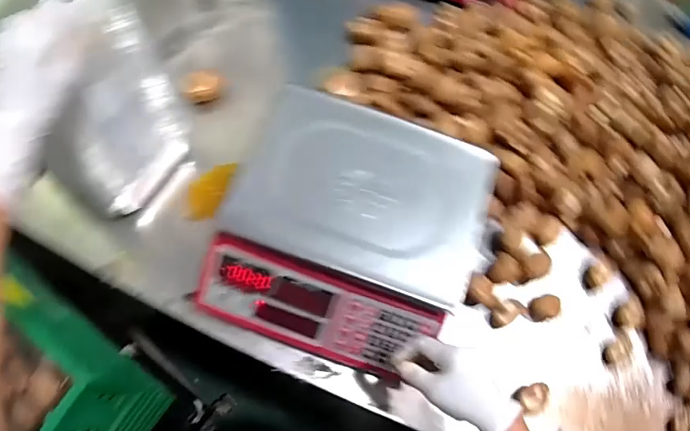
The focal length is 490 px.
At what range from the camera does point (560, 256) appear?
66.7 cm

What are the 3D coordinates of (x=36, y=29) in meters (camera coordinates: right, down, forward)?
(-0.248, -0.156, 0.323)

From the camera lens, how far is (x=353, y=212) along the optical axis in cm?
57.0

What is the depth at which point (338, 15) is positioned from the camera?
88.7cm

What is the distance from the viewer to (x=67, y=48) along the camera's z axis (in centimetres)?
34.4

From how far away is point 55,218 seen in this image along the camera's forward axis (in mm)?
655

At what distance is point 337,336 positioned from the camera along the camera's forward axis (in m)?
0.58

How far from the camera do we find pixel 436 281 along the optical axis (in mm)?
565

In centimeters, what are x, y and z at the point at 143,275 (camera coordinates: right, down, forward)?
(-27.3, 8.2, 62.6)

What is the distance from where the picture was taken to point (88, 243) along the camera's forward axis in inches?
25.18

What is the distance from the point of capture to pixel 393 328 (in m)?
0.57
